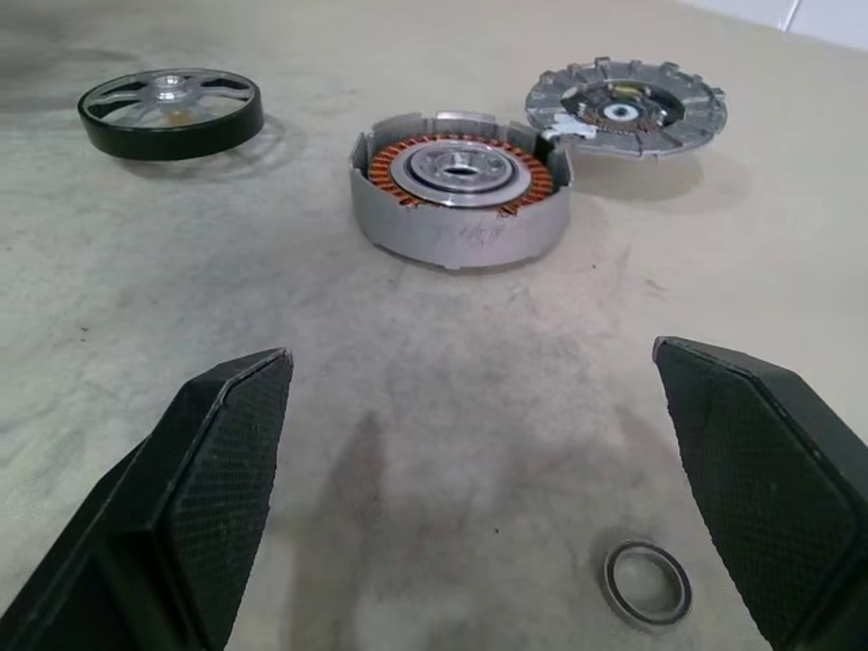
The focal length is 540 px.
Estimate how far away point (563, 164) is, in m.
0.231
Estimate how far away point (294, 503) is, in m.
0.134
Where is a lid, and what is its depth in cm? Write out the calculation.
Position in the image: (610, 107)
Edges: (527, 99), (726, 116)
Size in pixels = sqrt((726 - 527)^2 + (116 - 99)^2) = 200 px
Physical size ≈ 9.3 cm
Distance from the camera = focal length * physical size / size in pixels = 540 * 9.3 / 200 = 25.1 cm
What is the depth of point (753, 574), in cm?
7.2
